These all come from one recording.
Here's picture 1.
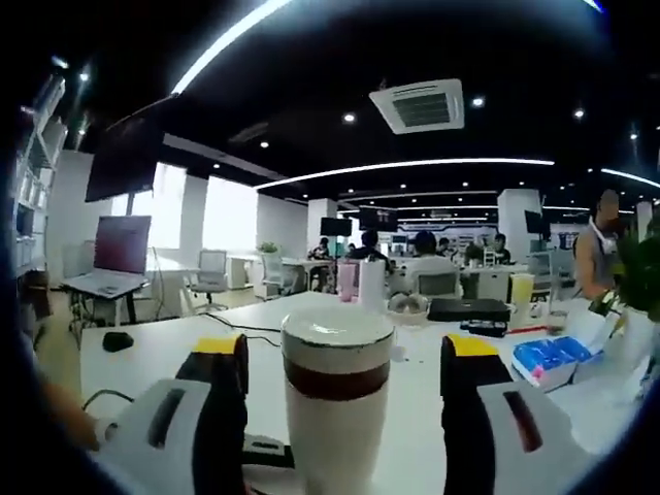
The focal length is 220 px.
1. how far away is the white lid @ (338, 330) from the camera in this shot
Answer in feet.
0.3 ft
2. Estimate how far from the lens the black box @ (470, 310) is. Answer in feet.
2.2 ft
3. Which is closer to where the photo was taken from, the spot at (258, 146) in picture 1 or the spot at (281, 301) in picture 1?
the spot at (281, 301) in picture 1
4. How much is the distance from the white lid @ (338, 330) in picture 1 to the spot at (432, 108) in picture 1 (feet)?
8.6 ft
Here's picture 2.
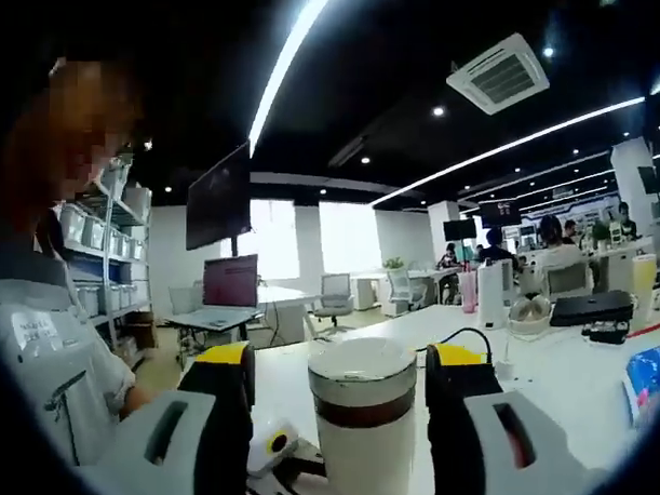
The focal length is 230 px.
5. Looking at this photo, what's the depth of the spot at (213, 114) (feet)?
7.2 ft
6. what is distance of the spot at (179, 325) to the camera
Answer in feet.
2.3 ft
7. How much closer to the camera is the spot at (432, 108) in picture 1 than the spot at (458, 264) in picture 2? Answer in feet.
5.4 ft
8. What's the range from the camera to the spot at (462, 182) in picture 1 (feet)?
15.0 ft
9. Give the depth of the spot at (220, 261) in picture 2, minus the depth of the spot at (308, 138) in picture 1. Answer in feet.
-7.9 ft
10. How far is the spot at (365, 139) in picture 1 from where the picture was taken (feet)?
10.9 ft
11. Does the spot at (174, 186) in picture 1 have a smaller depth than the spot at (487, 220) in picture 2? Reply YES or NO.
NO
